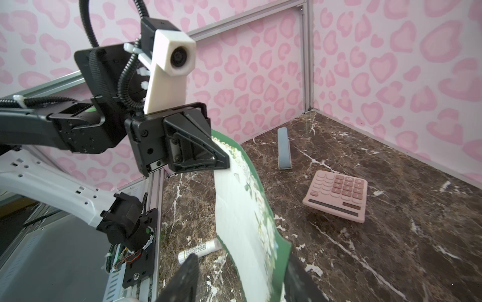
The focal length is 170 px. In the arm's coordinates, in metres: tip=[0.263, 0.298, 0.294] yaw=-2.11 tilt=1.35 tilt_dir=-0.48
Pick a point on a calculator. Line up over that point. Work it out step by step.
Calculator: pixel (337, 192)
Spot straight below the gripper: below the picture
Error right in the picture ~ 0.167 m
Error up in the picture ~ 0.210 m
Picture right, in the arm's axes = (cos(yaw), sin(yaw)) = (cos(-2.11), sin(-2.11)) = (-0.513, -0.858)
Picture up, in the arm's axes = (-sin(yaw), cos(yaw)) = (0.858, -0.513)
Move = error right * picture right + error up * picture up = 0.167 * (-0.513, -0.858) + 0.210 * (0.858, -0.513) = (0.095, -0.251) m
Target = tip + move = (0.263, 0.298) + (0.095, -0.251) = (0.358, 0.047) m
Distance to move = sqrt(0.095**2 + (-0.251)**2) = 0.268 m
Lined up to begin with (within 0.02 m)? 0.268 >= 0.02, so no
